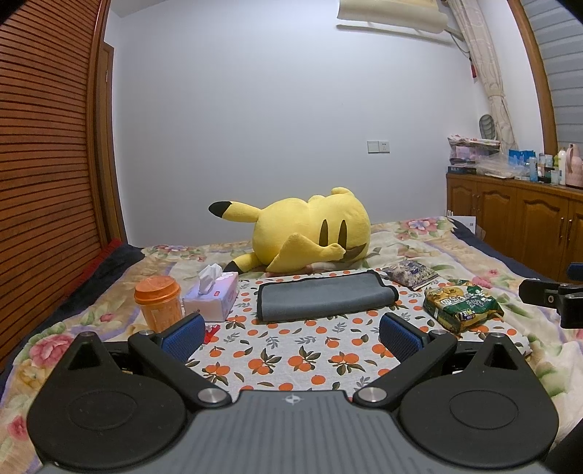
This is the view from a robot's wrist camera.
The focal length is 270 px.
[request] Of the cloth near <292, 361> and the spot at <157, 363>, which sits deeper in the scene?
A. the cloth near <292, 361> B. the spot at <157, 363>
[reply] A
[request] Is the spot at <79, 297> or the spot at <160, 302> the nearer one?
A. the spot at <160, 302> B. the spot at <79, 297>
[reply] A
[request] From where this photo was taken, how far away is the spot at <86, 163>?
A. 73.5 cm B. 47.3 cm
[reply] A
[request] Guess how far the spot at <348, 311> is from the lens.
A. 165.7 cm B. 53.3 cm C. 94.0 cm D. 30.3 cm
[reply] B
[request] How far into the scene is the spot at <87, 222>, counting from the camera?
A. 75.8 cm B. 43.0 cm
[reply] A
[request] How far are the cloth near <292, 361> and the spot at <86, 163> from each other?
A. 150.4 cm B. 96.6 cm C. 234.2 cm
[reply] B
[request] In this picture, how far from the camera is the spot at <334, 146>?
A. 44.2 cm B. 175.8 cm C. 88.2 cm D. 22.2 cm
[reply] B
